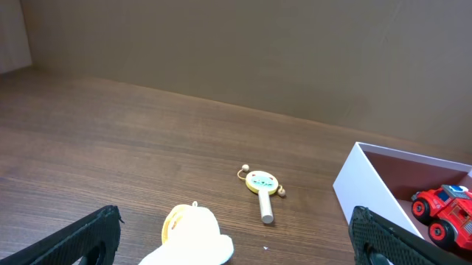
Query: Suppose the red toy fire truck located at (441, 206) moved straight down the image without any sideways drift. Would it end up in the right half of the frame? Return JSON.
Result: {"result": "yes"}
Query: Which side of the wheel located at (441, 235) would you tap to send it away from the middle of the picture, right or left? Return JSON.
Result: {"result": "left"}
